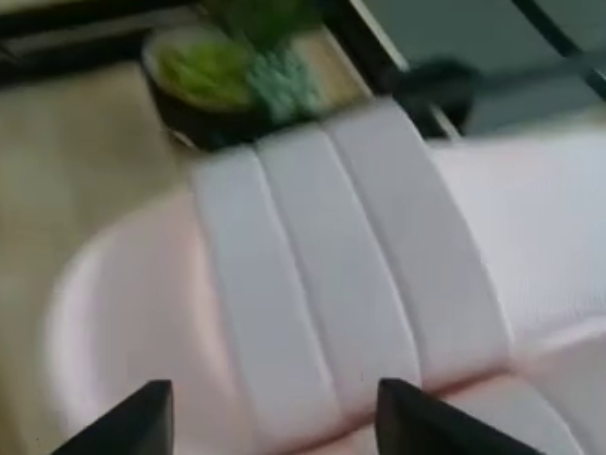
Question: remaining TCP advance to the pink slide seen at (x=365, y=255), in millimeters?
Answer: 81mm.

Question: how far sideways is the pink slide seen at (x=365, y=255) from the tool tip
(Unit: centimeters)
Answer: 3.2cm right.

